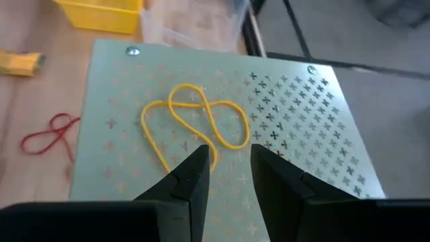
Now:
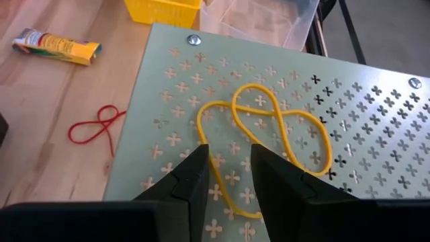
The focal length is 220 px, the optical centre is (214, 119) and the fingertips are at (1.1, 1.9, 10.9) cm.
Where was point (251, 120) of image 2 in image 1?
[186, 113]
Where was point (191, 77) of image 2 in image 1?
[133, 84]
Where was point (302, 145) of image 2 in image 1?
[227, 128]
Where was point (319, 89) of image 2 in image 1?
[239, 82]
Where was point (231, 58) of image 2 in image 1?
[166, 64]
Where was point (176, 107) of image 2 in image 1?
[123, 110]
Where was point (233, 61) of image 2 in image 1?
[168, 66]
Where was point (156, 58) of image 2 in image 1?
[103, 71]
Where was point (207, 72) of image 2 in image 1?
[147, 78]
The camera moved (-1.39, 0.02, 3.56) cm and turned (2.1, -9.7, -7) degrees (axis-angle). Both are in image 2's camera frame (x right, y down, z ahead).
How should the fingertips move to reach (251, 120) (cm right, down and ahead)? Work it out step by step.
In image 1: (186, 113)
Lens distortion: small
Corrected for the turn = (186, 113) rotated by (-2.1, 9.7, 7) degrees = (224, 120)
Disparity in x = 224 - 251 = -27 px
Pixels from centre = 224 - 214 = 10 px
Depth = (focal length * move right - pixels from centre * move ahead) / disparity = (220 * (-1.39) - 10 * 3.56) / (-27) = (-305.8 - 35.6) / (-27) = -341.4 / (-27) = 12.6 cm
Right of the camera = (x - centre x) * depth / focal length = (251 - 214) * 12.6 / 220 = 2.1 cm
Down from the camera = (y - centre y) * depth / focal length = (120 - 119) * 12.6 / 220 = 0.1 cm
From the fingertips = (right, down, depth) - fingertips = (2.1, 0.1, 12.6) - (1.1, 1.9, 10.9) = (1.0, -1.8, 1.7) cm
Between the fingers? no
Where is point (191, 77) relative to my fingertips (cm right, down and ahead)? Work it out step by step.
In image 1: (133, 84)
Lens distortion: small
Corrected for the turn = (133, 84) rotated by (-2.1, 9.7, 7) degrees = (177, 87)
Disparity in x = 177 - 191 = -14 px
Pixels from centre = 177 - 214 = -37 px
Depth = (focal length * move right - pixels from centre * move ahead) / disparity = (220 * (-1.39) - (-37) * 3.56) / (-14) = (-305.8 - (-131.72)) / (-14) = -174.08 / (-14) = 12.4 cm
Right of the camera = (x - centre x) * depth / focal length = (191 - 214) * 12.4 / 220 = -1.3 cm
Down from the camera = (y - centre y) * depth / focal length = (77 - 119) * 12.4 / 220 = -2.4 cm
From the fingertips = (right, down, depth) - fingertips = (-1.3, -2.4, 12.4) - (1.1, 1.9, 10.9) = (-2.4, -4.3, 1.5) cm
Between the fingers? no
